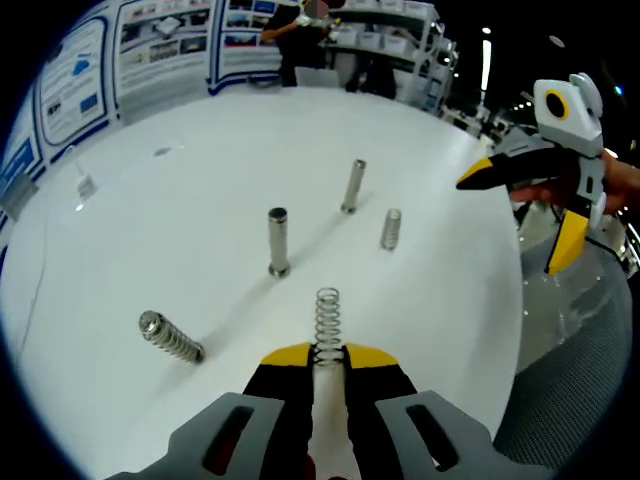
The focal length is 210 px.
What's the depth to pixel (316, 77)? 110.9 centimetres.
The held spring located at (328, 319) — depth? 14.1 centimetres.
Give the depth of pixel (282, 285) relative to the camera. 15.5 centimetres.
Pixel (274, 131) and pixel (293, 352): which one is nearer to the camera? Pixel (293, 352).
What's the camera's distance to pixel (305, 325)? 13.7 centimetres.
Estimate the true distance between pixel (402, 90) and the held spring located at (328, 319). 247.0 centimetres.
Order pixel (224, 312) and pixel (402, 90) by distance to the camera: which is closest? Pixel (224, 312).
